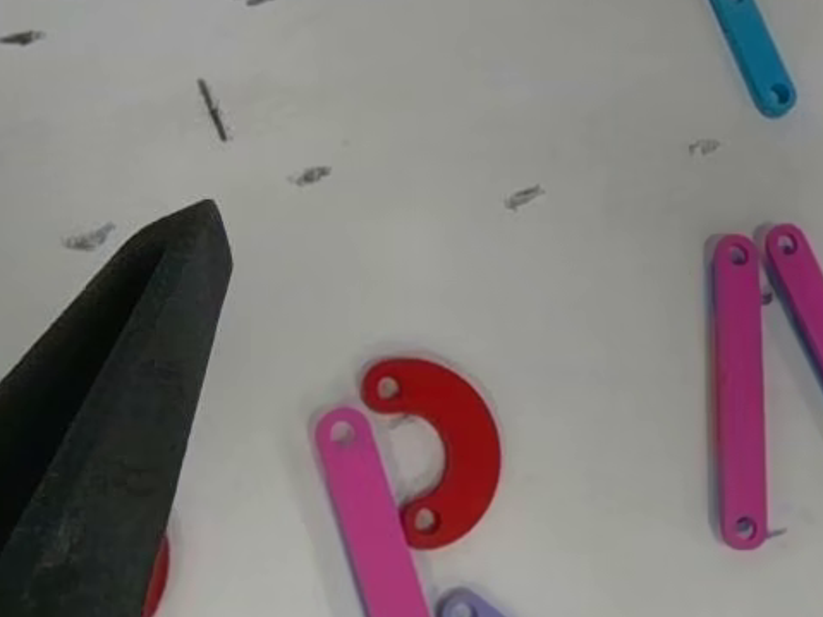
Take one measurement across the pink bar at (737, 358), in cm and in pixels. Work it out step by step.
Physical size ~ 13.0 cm
Endpoints: (734, 236), (743, 548)
Size in the image = sqrt((743 - 734)**2 + (548 - 236)**2) = 312 px
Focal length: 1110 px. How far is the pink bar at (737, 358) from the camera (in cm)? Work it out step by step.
Distance = focal length * physical size / size in the image = 1110 * 13.0 / 312 = 46.2 cm
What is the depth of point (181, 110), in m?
0.413
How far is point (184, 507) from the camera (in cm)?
38.2
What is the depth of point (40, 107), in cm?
39.6
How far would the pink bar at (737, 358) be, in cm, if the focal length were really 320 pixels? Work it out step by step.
Distance = focal length * physical size / size in the image = 320 * 13.0 / 312 = 13.3 cm
